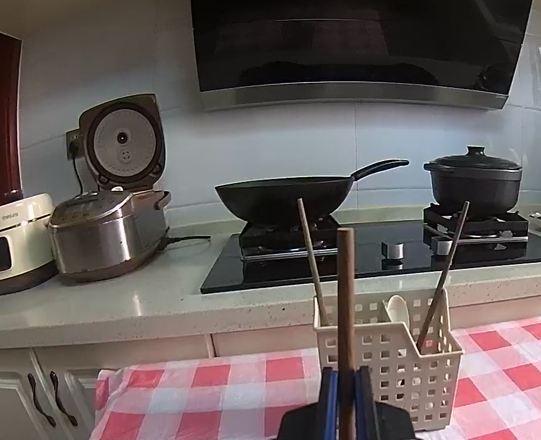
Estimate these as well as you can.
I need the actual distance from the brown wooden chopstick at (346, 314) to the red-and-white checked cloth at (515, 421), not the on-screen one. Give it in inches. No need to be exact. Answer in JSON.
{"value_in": 15}
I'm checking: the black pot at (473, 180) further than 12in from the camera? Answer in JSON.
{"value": true}
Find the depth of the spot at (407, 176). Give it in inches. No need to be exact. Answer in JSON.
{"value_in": 43}
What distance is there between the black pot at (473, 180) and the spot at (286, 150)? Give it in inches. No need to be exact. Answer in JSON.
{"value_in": 22}
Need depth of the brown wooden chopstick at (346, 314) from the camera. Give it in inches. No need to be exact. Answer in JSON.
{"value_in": 5}
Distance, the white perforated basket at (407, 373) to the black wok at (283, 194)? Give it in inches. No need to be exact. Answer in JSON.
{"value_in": 18}
